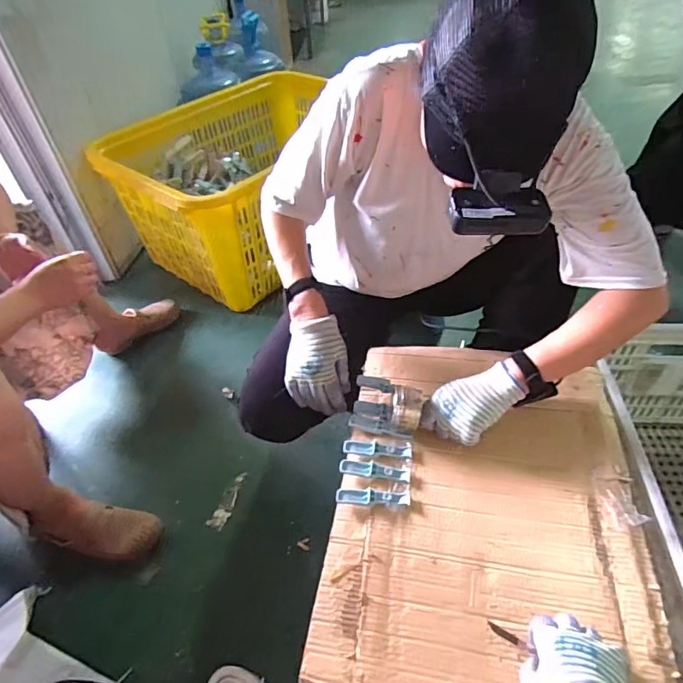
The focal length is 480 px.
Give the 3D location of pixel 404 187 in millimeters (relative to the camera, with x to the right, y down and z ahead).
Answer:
(95, -232, 719)

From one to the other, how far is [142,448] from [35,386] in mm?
259

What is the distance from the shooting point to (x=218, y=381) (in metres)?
1.271

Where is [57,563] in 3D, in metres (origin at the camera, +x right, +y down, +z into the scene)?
(-0.512, 0.401, 0.879)

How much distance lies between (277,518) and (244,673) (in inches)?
12.34

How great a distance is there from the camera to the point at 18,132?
117.3 centimetres

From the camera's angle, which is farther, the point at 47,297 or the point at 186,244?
the point at 186,244

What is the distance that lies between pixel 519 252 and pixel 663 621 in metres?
0.566

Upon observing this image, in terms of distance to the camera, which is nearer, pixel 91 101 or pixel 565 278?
pixel 565 278

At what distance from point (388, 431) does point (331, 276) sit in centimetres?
34.9

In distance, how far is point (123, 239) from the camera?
1.504m

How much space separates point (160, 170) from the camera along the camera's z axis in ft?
4.945

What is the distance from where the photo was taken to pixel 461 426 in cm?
67.9

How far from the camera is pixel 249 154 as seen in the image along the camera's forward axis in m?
1.785

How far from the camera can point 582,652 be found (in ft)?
1.513

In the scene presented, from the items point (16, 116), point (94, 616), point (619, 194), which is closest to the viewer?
point (619, 194)

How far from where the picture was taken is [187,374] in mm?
1256

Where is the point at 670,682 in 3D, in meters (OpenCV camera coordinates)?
(0.345, 0.358, 0.505)

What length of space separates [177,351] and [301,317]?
2.046 ft

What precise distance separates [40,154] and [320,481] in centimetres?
107.3

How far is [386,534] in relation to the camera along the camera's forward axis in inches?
24.86

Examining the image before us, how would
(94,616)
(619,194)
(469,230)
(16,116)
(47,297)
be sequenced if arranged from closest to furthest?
(469,230) → (619,194) → (47,297) → (94,616) → (16,116)

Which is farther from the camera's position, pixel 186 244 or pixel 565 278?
pixel 186 244
